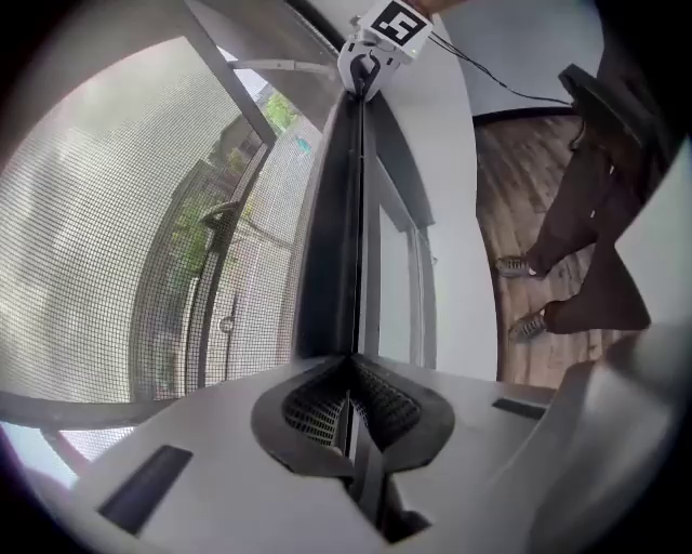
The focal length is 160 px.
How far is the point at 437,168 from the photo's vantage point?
577mm

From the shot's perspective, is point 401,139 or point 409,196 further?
point 409,196

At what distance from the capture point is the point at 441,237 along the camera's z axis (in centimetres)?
86.6

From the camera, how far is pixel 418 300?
842 millimetres

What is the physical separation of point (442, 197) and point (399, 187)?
0.247 m

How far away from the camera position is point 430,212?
82.4 cm

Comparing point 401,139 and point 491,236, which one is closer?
point 401,139

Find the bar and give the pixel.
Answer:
(331,250)

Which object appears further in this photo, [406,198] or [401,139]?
[406,198]

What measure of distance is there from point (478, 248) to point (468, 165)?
0.426 meters

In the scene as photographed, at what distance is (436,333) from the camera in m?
0.757

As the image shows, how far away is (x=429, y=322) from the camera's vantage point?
2.600ft

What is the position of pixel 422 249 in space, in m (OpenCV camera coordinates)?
(0.460, -0.163, 0.927)

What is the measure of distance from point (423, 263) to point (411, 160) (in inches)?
21.89

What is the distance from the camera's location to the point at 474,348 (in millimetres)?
622

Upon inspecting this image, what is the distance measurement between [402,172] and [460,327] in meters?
0.776

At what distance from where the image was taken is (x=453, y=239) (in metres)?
0.820

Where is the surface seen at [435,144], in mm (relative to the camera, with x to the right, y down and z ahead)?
(341, -505, 477)
